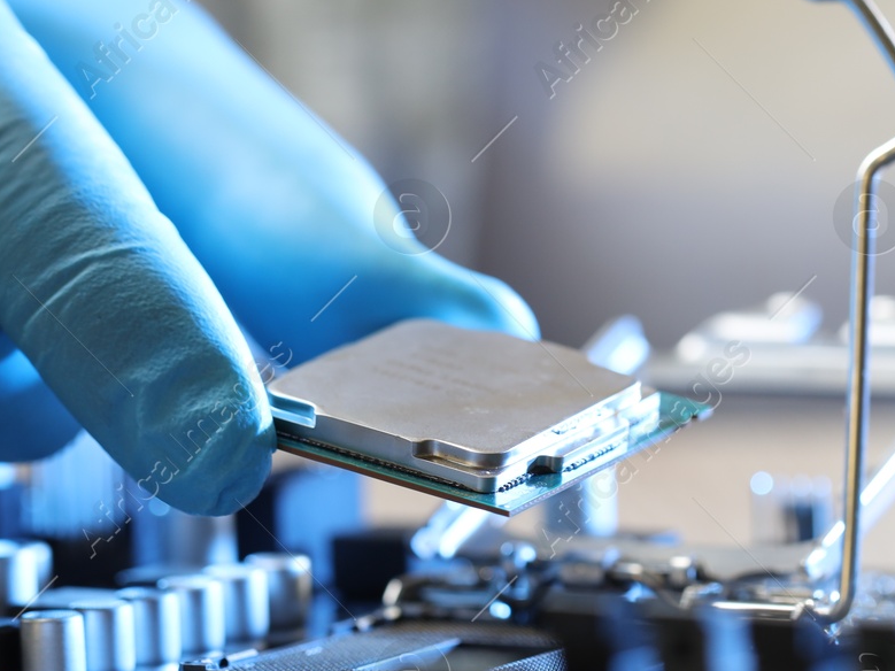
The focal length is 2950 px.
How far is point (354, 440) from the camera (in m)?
0.265
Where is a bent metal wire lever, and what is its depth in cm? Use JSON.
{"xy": [865, 270], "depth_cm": 24.1}
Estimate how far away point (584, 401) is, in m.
0.273
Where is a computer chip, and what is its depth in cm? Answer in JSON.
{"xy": [470, 413], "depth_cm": 26.9}
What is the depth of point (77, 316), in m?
0.279
